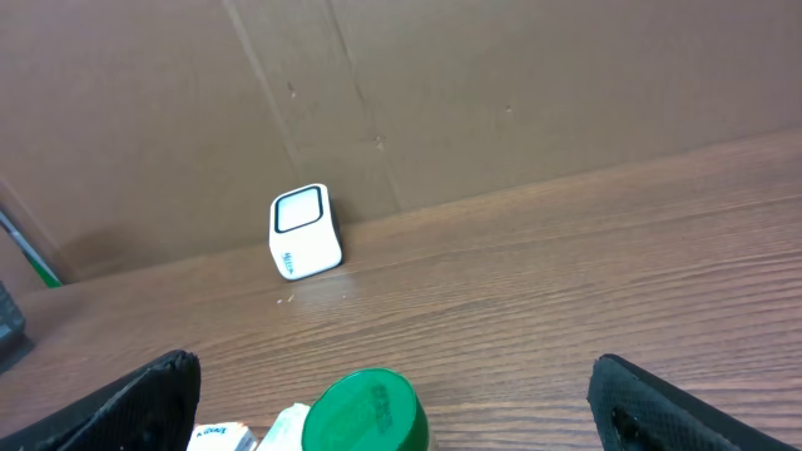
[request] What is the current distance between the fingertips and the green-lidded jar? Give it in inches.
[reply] 5.6 in
